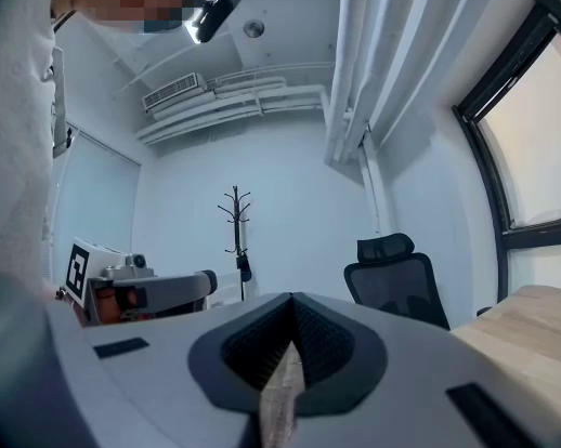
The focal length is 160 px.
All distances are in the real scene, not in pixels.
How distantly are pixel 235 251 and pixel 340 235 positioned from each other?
1135mm

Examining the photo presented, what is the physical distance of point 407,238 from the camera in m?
0.78

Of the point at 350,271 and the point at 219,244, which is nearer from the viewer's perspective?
the point at 350,271

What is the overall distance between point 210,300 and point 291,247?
3.025ft

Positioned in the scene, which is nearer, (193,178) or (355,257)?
(355,257)

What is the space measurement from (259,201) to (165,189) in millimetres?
1501

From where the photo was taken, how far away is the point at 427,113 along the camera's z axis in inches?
25.06

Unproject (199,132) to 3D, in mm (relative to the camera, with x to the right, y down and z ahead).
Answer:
(-1294, -1404, 2199)

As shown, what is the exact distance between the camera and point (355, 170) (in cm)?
174.6

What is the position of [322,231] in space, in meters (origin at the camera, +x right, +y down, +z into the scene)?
(0.444, 0.078, 1.692)

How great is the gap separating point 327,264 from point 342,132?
135.4 cm

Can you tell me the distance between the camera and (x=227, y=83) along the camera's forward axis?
1.64 m

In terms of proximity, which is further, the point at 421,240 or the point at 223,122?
the point at 223,122

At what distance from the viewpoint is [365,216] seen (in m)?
1.65

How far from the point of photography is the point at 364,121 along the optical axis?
1.05 m

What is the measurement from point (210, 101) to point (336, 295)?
270.1 cm

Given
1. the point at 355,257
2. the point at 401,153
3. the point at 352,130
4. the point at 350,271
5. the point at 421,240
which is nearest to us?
the point at 350,271

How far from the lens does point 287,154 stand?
6.192 feet

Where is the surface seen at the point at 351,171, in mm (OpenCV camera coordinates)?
(841, -621, 1751)

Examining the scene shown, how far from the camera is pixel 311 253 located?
66.03 inches

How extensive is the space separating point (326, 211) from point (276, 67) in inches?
72.92

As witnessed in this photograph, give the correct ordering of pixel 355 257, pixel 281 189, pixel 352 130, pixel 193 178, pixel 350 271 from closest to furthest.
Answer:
pixel 350 271 → pixel 352 130 → pixel 355 257 → pixel 281 189 → pixel 193 178

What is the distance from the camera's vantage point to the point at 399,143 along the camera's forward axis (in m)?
1.04
